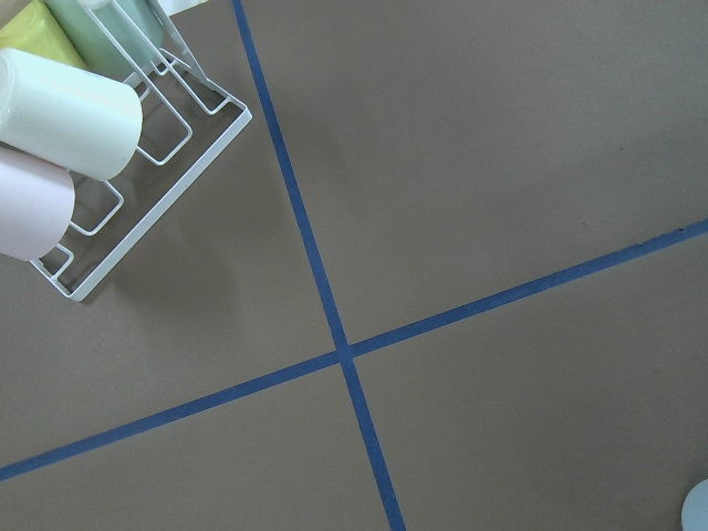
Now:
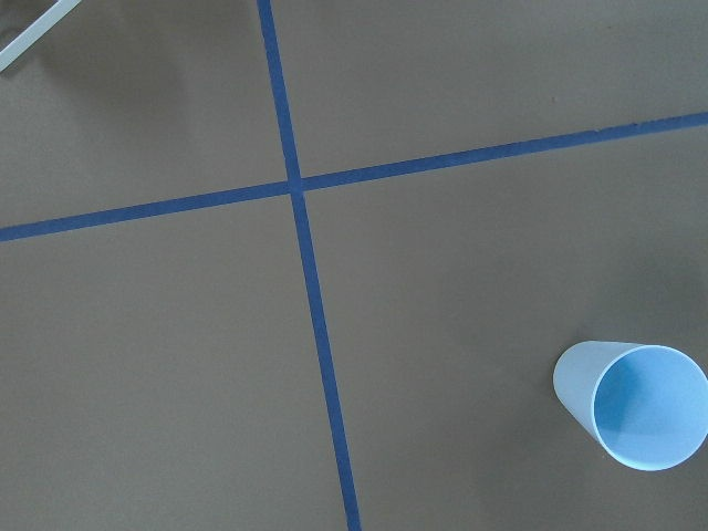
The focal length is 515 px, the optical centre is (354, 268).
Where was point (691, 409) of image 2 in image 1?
out of view
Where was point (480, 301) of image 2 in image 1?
[566, 447]
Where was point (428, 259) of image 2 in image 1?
[495, 408]
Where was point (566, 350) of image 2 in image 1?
[689, 492]
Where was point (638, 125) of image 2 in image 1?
[685, 229]
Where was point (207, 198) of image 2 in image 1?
[261, 381]
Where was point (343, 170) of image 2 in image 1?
[388, 331]
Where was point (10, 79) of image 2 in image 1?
[89, 304]
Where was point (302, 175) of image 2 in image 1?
[349, 342]
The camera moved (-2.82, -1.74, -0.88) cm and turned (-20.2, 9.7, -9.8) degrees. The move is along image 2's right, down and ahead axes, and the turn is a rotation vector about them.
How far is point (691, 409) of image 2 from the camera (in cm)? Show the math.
In image 1: out of view, so can't triangulate
Depth by eye ≈ 32.5 cm
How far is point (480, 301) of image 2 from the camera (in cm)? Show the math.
In image 1: (566, 447)
Lens distortion: small
With the camera's turn undone = (566, 447) rotated by (20.2, -9.7, 9.8) degrees = (445, 278)
Parallax in x = 445 - 480 = -35 px
Pixels from centre = 445 - 354 = 91 px
Depth = (focal length × move right - pixels from centre × move ahead) / parallax = (515 × (-2.82) - 91 × (-0.88)) / (-35) = (-1452.3 - (-80.08)) / (-35) = -1372.22 / (-35) = 39.2 cm
